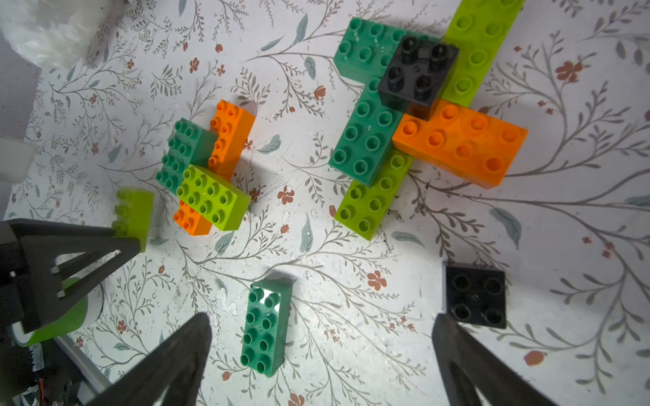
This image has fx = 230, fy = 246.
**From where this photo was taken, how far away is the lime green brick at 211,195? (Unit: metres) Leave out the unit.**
0.194

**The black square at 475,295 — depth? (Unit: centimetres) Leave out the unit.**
14.0

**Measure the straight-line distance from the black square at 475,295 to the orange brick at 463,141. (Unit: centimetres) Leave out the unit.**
8.8

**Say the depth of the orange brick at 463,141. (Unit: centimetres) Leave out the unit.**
13.1

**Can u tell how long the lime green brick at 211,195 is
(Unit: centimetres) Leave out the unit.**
6.7

